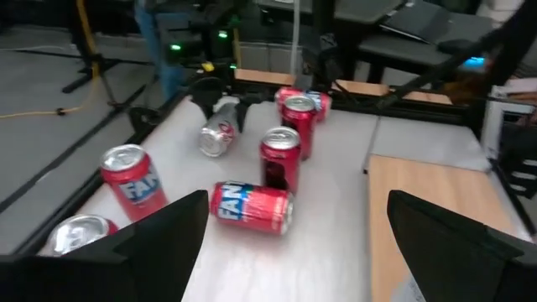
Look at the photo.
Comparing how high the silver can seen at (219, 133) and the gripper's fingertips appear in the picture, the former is higher.
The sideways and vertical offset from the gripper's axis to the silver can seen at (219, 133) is 11 centimetres to the left and 9 centimetres down.
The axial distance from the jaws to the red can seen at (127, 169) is 23 centimetres.
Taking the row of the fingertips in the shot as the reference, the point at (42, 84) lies above it.
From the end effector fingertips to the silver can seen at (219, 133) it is 43 centimetres.
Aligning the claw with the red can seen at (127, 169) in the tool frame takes 20 centimetres to the left and 9 centimetres down.
